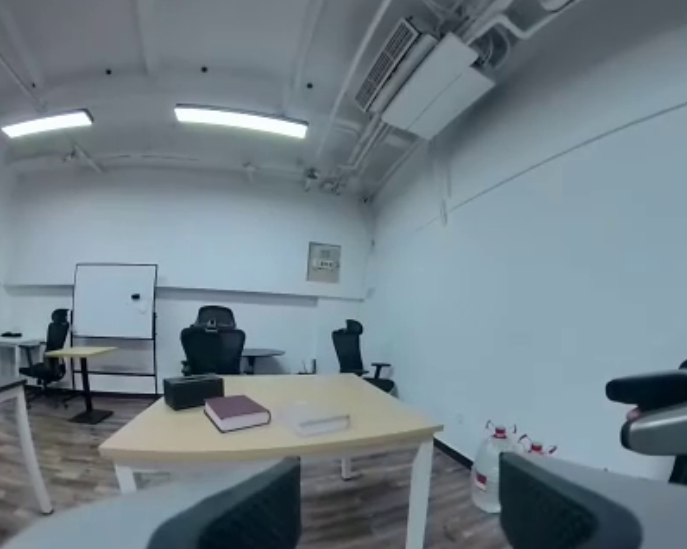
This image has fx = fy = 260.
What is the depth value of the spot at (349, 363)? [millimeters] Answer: 2721 millimeters
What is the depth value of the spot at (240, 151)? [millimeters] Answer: 3277 millimeters
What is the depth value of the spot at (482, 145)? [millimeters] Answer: 1860 millimeters
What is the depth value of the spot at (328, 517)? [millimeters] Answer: 1041 millimeters
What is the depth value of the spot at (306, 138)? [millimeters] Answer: 3060 millimeters
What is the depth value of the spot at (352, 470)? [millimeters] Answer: 1530 millimeters
